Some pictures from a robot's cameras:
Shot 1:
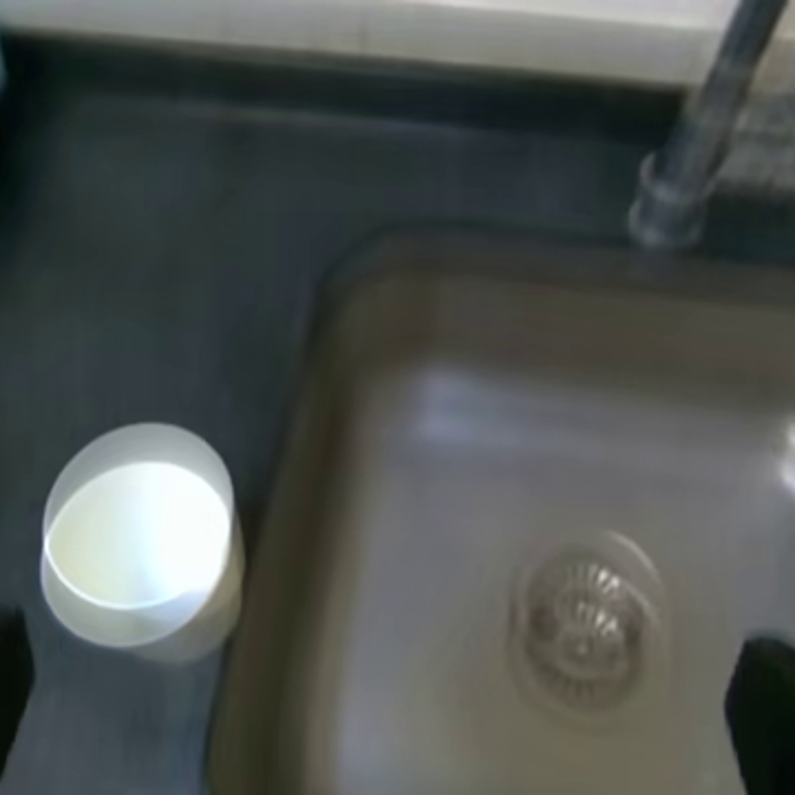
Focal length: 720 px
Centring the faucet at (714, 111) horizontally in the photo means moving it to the left.
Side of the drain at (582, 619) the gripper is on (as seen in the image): left
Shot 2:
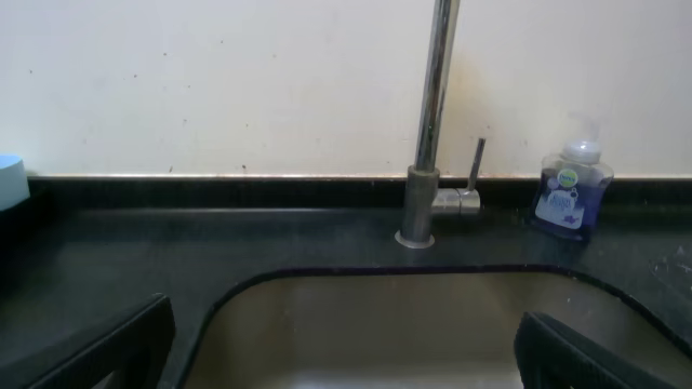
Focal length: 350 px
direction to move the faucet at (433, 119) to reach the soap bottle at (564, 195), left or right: right
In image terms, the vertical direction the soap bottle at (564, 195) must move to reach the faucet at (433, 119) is up.
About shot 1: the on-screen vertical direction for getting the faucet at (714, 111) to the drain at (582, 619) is down
